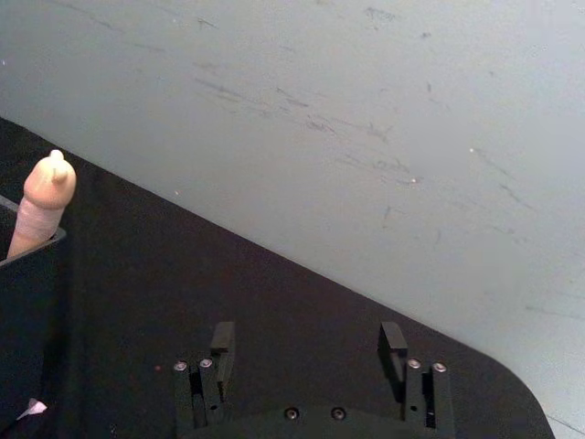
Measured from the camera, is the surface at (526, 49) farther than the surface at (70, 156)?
no
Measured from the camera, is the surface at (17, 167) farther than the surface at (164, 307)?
yes
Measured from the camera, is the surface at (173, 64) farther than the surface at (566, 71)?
yes
